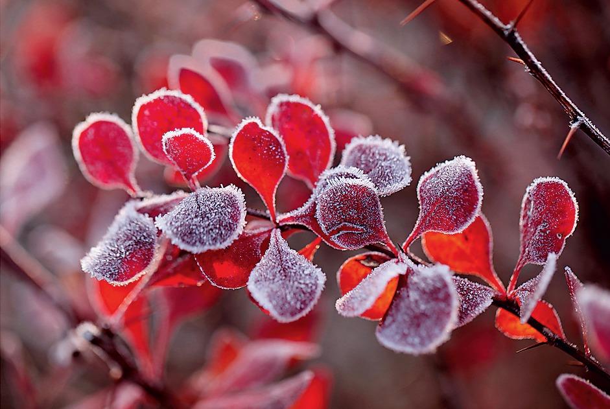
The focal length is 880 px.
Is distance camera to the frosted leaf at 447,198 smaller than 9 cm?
no
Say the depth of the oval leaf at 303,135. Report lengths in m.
0.199 m
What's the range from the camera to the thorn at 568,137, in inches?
7.6 in
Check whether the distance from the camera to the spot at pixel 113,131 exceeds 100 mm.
yes
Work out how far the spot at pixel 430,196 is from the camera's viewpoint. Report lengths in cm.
18.2 cm
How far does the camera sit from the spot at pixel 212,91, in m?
0.242 m
